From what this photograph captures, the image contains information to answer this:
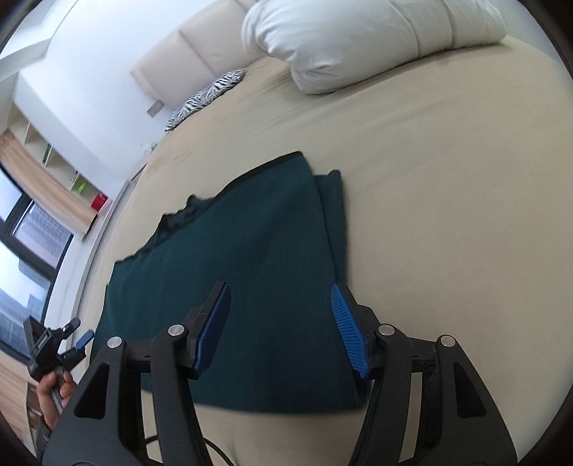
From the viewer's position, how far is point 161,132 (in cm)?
162.0

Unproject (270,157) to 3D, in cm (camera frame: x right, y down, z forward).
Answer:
(-1.6, -10.7, 30.9)

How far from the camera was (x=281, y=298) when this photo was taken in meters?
0.17

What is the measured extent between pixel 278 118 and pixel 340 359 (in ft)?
1.31

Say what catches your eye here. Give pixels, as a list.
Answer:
- window (25, 229)

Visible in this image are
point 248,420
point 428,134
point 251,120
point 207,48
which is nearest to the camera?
point 248,420

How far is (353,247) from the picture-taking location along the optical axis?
0.563 ft

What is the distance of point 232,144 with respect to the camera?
423 millimetres

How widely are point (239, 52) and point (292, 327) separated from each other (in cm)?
154.8

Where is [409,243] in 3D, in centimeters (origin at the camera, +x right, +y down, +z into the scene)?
(9.9, 0.9, 15.1)

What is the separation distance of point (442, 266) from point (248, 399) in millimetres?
178

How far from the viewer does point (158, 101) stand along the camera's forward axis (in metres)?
1.42

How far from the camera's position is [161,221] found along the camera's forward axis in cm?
37.8

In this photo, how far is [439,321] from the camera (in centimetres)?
11.1

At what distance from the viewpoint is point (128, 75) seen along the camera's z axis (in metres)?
1.14

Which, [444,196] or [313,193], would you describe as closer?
[444,196]

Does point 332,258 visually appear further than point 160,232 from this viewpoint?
No

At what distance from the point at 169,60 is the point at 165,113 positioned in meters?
0.54
